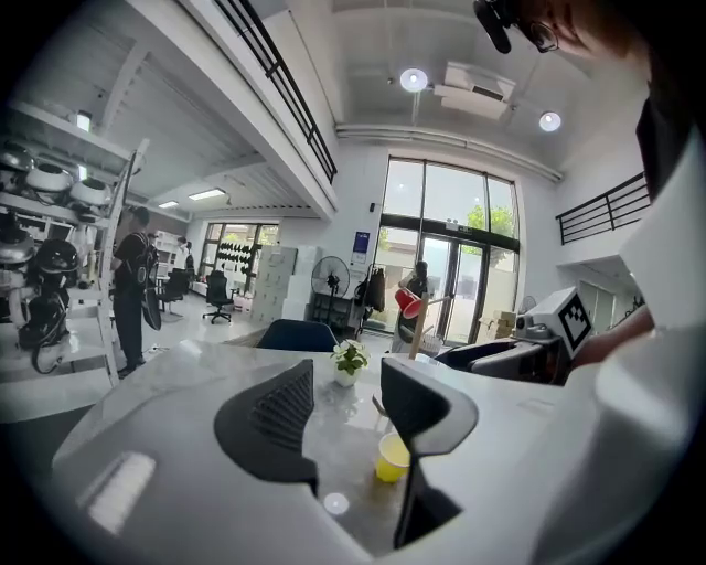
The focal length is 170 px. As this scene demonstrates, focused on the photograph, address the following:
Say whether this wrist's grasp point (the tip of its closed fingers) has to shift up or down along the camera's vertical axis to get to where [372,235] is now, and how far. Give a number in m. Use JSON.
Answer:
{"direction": "up", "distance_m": 0.994}

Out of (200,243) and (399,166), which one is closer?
(399,166)

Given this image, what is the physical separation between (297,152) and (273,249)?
82.34 inches

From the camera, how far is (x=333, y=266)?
3380 mm

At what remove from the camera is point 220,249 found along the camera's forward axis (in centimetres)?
457.3

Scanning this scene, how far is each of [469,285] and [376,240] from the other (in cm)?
239.0

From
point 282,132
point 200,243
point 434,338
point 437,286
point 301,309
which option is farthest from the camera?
point 200,243

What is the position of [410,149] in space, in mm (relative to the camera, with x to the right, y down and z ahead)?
(1592, -3309, 3456)

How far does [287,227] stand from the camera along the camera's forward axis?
3.86m

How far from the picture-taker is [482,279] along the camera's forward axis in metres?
3.25

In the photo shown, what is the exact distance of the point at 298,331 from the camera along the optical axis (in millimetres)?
772

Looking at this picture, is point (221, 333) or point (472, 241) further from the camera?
point (472, 241)

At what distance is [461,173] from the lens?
11.388 ft

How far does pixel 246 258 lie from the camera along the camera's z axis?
4.42m

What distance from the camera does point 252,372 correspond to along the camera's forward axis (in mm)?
440

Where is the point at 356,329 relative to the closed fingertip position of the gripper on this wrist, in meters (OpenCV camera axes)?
(0.169, 1.006, 3.295)

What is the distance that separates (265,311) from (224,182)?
2.86m

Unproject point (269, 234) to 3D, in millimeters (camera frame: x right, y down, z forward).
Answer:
(-2195, -1249, 4310)

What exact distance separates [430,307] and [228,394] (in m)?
3.84

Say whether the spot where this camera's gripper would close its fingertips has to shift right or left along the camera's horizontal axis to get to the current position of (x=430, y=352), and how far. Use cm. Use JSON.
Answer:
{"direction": "right", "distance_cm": 120.9}

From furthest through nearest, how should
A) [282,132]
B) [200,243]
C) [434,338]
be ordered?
1. [200,243]
2. [434,338]
3. [282,132]

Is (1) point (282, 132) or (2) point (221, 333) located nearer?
(1) point (282, 132)

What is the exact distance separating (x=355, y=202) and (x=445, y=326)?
11.414 feet

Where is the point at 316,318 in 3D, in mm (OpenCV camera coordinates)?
(-670, 813, 3350)

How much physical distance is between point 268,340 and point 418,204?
409.6 cm

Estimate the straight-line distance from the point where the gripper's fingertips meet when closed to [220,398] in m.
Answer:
0.44

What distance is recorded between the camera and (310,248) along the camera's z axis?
3.36 metres
